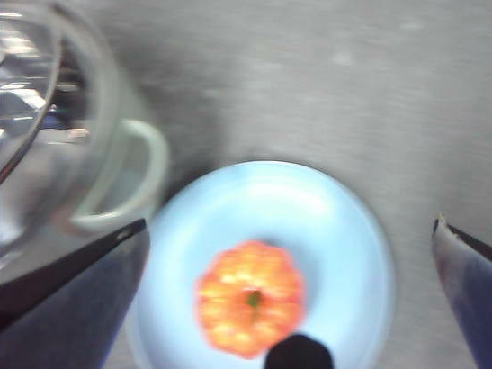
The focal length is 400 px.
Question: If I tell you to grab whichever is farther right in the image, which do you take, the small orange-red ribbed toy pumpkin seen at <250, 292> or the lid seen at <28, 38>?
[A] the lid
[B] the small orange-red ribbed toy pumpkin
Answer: B

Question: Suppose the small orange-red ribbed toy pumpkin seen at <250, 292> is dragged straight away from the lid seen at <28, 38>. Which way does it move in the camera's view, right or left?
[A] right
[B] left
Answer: A

